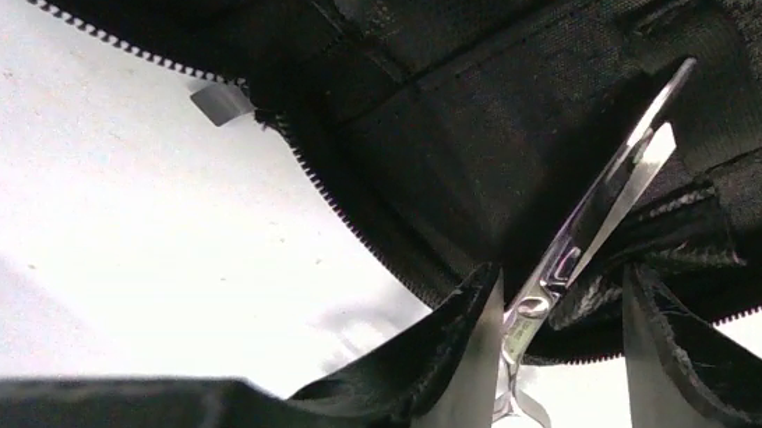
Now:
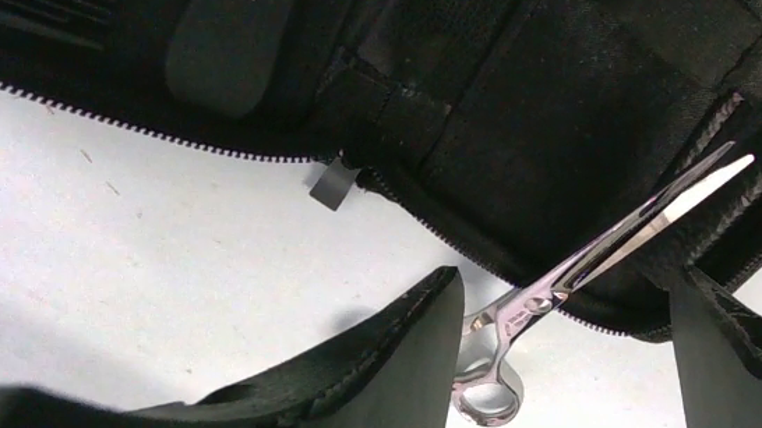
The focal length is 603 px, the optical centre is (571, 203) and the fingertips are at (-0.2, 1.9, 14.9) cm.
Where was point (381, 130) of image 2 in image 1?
[309, 74]
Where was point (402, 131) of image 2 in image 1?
[335, 82]
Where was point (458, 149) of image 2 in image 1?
[395, 125]
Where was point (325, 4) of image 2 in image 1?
out of view
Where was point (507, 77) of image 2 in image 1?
[488, 76]
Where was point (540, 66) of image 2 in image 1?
[530, 81]
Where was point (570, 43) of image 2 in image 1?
[573, 73]
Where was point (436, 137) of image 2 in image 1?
[374, 103]
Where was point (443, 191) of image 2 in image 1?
[361, 162]
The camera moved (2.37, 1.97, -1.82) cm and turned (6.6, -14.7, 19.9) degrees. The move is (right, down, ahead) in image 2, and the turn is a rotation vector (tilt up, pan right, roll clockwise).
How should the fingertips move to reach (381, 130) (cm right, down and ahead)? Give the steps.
Same point in image 1: (309, 74)
Lens distortion: small
With the camera's turn undone = (309, 74) rotated by (-6.6, 14.7, -19.9) degrees = (463, 214)
Shift in y = 214 − 130 = 84 px
Pixels from centre = 214 − 203 = 11 px
Depth = (focal length × move down − pixels from centre × move ahead) ÷ shift = (603 × 1.97 − 11 × (-1.82)) ÷ 84 = (1187.91 − (-20.02)) ÷ 84 = 1207.93 ÷ 84 = 14.4 cm
Right of the camera = (x − centre x) × depth ÷ focal length = (381 − 571) × 14.4 ÷ 603 = -4.5 cm
Down from the camera = (y − centre y) × depth ÷ focal length = (130 − 203) × 14.4 ÷ 603 = -1.7 cm
From the fingertips = (right, down, depth) − fingertips = (-4.5, -1.7, 14.4) − (-0.2, 1.9, 14.9) = (-4.3, -3.6, -0.5) cm
If I closed now, would that point be between the fingertips? no
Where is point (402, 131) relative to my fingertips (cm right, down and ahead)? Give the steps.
Same point in image 1: (335, 82)
Lens distortion: small
With the camera's turn undone = (335, 82) rotated by (-6.6, 14.7, -19.9) degrees = (486, 213)
Shift in x = 486 − 402 = 84 px
Pixels from centre = 486 − 571 = -85 px
Depth = (focal length × move right − pixels from centre × move ahead) ÷ shift = (603 × 2.37 − (-85) × (-1.82)) ÷ 84 = (1429.11 − 154.7) ÷ 84 = 1274.41 ÷ 84 = 15.2 cm
Right of the camera = (x − centre x) × depth ÷ focal length = (402 − 571) × 15.2 ÷ 603 = -4.3 cm
Down from the camera = (y − centre y) × depth ÷ focal length = (131 − 203) × 15.2 ÷ 603 = -1.8 cm
From the fingertips = (right, down, depth) − fingertips = (-4.3, -1.8, 15.2) − (-0.2, 1.9, 14.9) = (-4.1, -3.7, 0.3) cm
If I closed now, would that point be between the fingertips? no
